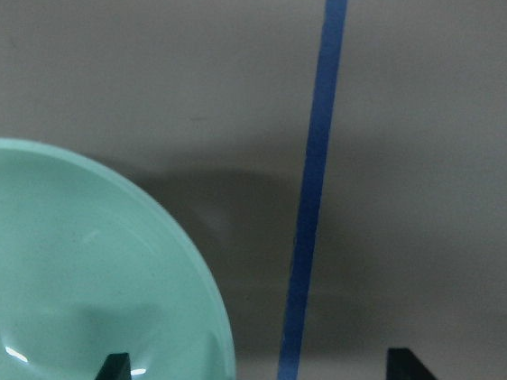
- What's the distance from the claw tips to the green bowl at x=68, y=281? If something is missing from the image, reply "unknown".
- It measures 9.4 centimeters.
